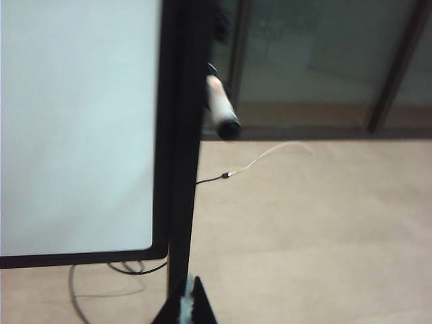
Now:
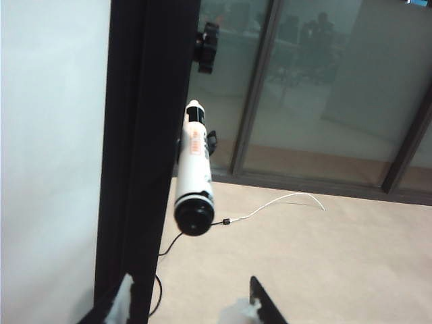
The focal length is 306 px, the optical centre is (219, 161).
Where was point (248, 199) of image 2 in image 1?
[243, 153]
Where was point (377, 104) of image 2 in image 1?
[358, 48]
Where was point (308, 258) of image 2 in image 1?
[303, 198]
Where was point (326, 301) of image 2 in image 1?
[322, 232]
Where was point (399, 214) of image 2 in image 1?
[384, 151]
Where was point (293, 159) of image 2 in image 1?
[283, 111]
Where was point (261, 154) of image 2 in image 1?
[251, 109]
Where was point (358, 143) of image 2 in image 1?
[343, 88]
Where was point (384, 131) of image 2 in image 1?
[366, 73]
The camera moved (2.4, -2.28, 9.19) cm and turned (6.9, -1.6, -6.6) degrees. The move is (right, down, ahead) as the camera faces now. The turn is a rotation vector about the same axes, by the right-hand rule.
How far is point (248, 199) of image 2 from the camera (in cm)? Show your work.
Same point in image 1: (243, 153)
Lens distortion: small
With the camera's turn undone = (243, 153) rotated by (-6.9, 1.6, 6.6) degrees = (250, 193)
Disparity in y = 193 - 199 = -6 px, too small to triangulate
Estimated depth ≈ 179.4 cm
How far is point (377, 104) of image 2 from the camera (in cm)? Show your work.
Same point in image 1: (358, 48)
Lens distortion: small
With the camera's turn undone = (358, 48) rotated by (-6.9, 1.6, 6.6) degrees = (373, 104)
Disparity in x = 373 - 377 = -4 px, too small to triangulate
Estimated depth ≈ 175.6 cm
